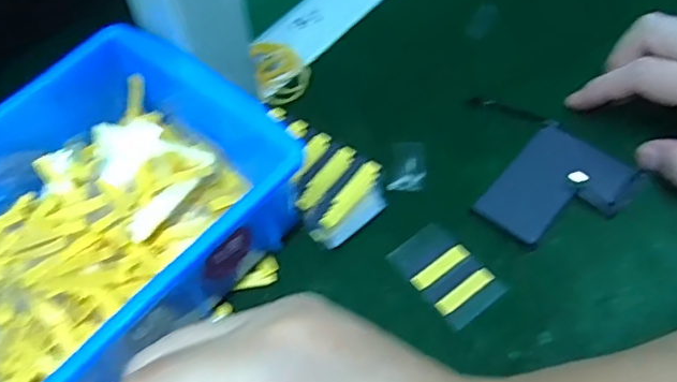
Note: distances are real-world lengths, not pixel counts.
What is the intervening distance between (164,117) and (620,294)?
0.829 feet

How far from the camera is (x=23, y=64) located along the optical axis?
420 mm

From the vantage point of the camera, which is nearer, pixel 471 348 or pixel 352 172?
pixel 471 348

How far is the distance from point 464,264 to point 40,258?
0.202 meters

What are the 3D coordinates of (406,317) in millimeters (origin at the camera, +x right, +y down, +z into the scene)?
(32, 59, 282)

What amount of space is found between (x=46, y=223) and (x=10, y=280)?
34mm

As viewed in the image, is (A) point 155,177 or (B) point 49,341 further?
(A) point 155,177

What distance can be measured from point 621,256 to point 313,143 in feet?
0.546

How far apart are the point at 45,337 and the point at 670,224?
301mm

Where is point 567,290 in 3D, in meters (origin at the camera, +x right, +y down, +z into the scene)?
(0.109, 0.047, 0.288)

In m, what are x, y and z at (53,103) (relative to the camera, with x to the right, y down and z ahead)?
(-0.144, -0.044, 0.300)

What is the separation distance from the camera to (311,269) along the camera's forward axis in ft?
0.980

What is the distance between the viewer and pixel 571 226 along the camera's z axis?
0.309 m

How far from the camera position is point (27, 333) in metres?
0.255

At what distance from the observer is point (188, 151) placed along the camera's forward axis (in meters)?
0.302

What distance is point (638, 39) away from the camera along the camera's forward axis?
33.2 cm

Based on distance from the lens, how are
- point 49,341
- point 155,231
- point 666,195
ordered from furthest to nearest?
point 666,195, point 155,231, point 49,341

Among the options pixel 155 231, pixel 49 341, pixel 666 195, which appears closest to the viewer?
pixel 49 341

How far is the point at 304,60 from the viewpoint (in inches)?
15.19

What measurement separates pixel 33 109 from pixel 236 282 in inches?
5.18

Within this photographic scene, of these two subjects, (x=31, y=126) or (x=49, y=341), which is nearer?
(x=49, y=341)

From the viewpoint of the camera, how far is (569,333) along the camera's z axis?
276 mm

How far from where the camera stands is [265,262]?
302 mm
